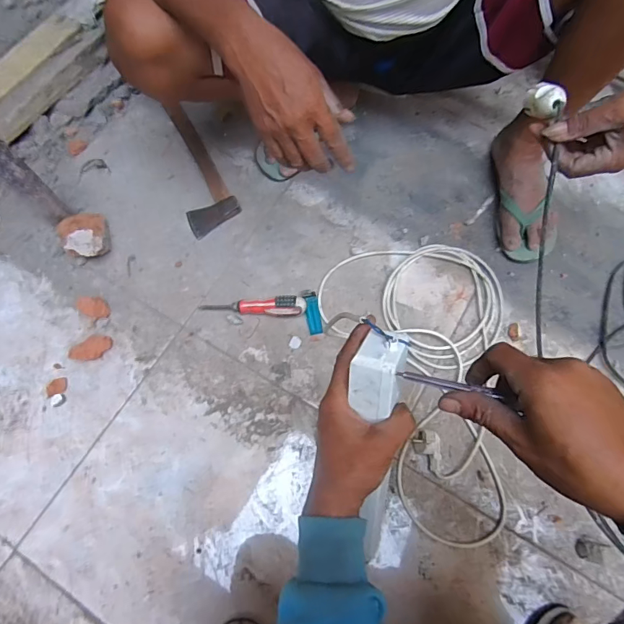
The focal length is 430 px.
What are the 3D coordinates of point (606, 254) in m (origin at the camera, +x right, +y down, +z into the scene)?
(0.518, -0.102, 0.759)

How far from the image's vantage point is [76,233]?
2.407 feet

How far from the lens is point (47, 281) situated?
773 millimetres

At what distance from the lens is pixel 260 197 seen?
2.717ft

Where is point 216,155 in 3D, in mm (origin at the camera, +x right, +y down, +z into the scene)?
(-190, -312, 859)

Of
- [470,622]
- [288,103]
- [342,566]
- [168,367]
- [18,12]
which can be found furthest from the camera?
[18,12]

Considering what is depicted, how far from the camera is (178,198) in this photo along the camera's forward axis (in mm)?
829

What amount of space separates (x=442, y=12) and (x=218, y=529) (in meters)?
0.81

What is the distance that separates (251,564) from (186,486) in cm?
14.6

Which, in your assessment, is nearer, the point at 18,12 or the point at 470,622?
the point at 470,622

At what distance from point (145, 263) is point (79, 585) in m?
0.51

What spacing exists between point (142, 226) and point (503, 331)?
26.48 inches

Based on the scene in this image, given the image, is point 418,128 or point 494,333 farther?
point 418,128

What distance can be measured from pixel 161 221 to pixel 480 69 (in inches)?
23.70

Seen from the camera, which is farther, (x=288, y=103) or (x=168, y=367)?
(x=168, y=367)

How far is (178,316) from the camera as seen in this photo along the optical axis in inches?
29.17

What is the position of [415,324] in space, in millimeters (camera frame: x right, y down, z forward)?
(174, 21, 729)

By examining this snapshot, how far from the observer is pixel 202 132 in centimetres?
88.0

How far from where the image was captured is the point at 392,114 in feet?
2.85

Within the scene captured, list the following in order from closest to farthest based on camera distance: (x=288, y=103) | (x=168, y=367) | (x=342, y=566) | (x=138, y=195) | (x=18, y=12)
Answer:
(x=342, y=566) → (x=288, y=103) → (x=168, y=367) → (x=138, y=195) → (x=18, y=12)

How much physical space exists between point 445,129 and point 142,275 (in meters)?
0.66

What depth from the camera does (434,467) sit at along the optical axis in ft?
2.10

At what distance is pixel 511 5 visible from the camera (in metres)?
0.57
